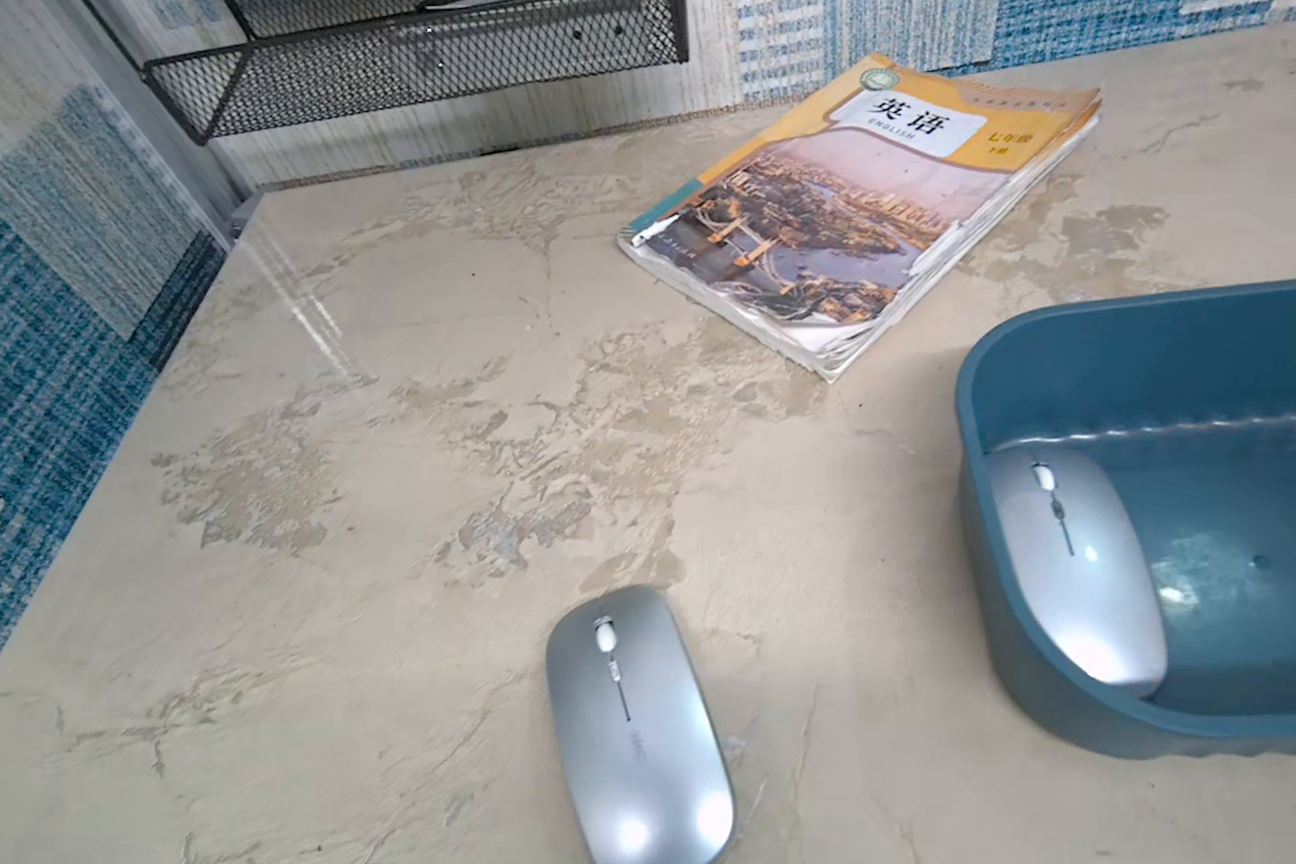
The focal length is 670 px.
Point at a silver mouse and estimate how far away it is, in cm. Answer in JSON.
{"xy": [1076, 553], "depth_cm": 24.7}
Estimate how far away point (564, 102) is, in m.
0.530
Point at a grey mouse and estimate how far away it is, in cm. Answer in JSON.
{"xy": [642, 761], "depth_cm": 23.4}
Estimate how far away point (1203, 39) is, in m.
0.471
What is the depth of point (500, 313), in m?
0.415
